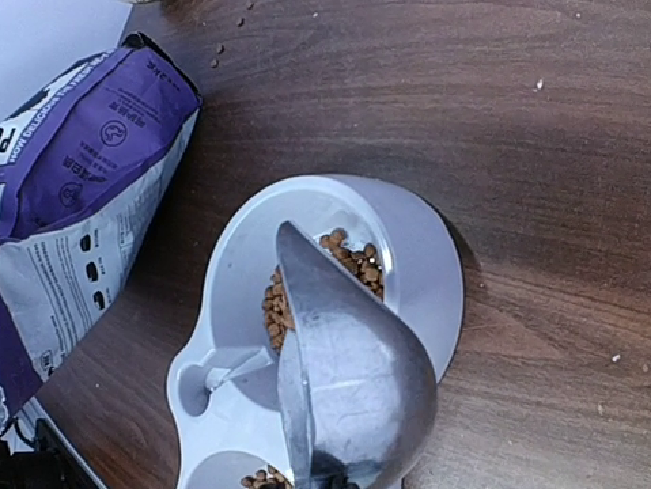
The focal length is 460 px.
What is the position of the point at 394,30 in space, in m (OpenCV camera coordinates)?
(0.050, -0.150, 0.299)

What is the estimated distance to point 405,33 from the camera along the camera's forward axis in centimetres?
29.3

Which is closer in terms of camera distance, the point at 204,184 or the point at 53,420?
the point at 204,184

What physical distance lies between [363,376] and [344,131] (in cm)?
23.7

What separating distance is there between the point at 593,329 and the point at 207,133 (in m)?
0.344

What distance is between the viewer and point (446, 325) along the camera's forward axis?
22.6cm

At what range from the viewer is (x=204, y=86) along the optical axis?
0.422 m

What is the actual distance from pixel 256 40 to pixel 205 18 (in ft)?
0.372

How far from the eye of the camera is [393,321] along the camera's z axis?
0.107 metres

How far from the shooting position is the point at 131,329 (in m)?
0.419

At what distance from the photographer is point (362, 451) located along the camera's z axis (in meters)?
0.092

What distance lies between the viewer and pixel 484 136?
9.76 inches

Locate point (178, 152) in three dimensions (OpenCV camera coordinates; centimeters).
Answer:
(-12.9, -8.1, 38.8)

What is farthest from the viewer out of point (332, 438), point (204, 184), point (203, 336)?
point (204, 184)

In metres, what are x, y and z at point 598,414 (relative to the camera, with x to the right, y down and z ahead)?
(0.132, 0.080, 0.184)

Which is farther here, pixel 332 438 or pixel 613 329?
pixel 613 329

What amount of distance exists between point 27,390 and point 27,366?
0.068ft

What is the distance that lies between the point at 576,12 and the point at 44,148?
0.368 metres

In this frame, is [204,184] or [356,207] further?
[204,184]

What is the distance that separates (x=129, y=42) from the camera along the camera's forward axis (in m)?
0.380

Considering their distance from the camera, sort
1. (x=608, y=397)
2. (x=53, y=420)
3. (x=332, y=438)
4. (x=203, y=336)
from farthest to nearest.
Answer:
(x=53, y=420) → (x=203, y=336) → (x=608, y=397) → (x=332, y=438)

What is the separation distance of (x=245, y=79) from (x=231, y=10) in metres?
0.107

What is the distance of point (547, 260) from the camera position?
0.215 meters
